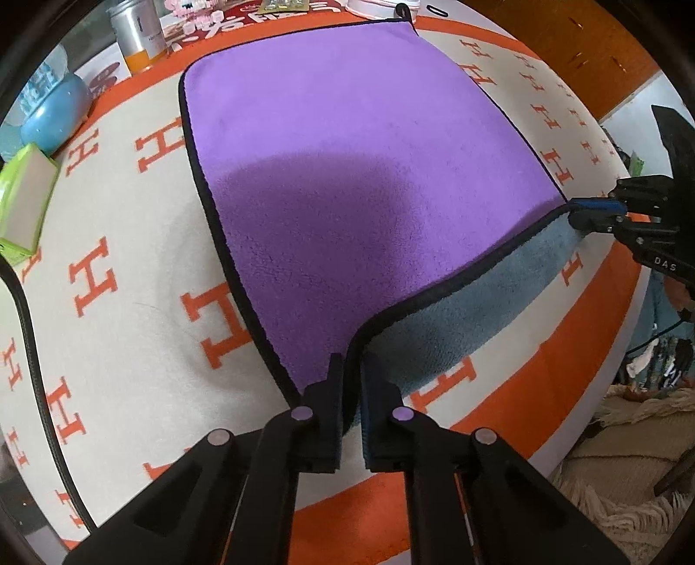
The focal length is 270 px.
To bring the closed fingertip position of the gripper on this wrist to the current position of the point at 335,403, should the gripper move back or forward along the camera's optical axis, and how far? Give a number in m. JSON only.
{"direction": "back", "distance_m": 0.048}

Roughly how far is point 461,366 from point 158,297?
7.20 inches

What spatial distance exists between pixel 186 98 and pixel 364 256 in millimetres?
199

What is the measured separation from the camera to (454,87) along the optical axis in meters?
0.191

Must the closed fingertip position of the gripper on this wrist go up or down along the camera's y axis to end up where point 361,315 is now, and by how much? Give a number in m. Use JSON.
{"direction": "up", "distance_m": 0.024}

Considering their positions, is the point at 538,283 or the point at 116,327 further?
the point at 538,283

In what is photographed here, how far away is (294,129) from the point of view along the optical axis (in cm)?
15.2

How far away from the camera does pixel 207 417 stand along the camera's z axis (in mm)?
120

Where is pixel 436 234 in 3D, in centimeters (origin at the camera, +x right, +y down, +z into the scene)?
(5.5, -3.7, 15.5)

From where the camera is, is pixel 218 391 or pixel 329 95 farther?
pixel 329 95

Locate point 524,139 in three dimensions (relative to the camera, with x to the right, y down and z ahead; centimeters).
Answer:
(18.6, -16.2, 19.7)

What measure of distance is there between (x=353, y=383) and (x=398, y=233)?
0.087 meters

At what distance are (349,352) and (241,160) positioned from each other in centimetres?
13.2

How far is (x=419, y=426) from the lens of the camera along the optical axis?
0.068 m

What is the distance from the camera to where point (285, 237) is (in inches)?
5.51

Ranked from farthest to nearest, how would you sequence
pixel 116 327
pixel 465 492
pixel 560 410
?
pixel 560 410
pixel 116 327
pixel 465 492

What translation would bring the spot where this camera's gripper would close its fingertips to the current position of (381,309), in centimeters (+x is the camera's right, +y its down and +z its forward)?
(1.9, -2.7, 1.1)

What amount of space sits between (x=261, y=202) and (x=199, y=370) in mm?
100

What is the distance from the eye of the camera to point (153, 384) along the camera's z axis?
0.385ft

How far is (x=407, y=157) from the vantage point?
16.2 cm

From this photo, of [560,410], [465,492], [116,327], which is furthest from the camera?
[560,410]

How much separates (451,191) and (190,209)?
0.169m

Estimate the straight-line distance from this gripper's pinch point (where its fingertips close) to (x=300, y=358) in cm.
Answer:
2.3

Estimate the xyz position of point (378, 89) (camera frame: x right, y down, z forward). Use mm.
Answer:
(27, -169, 171)

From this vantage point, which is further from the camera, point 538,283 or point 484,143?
point 484,143

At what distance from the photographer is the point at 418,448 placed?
6.0cm

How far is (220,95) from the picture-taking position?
15.0 centimetres
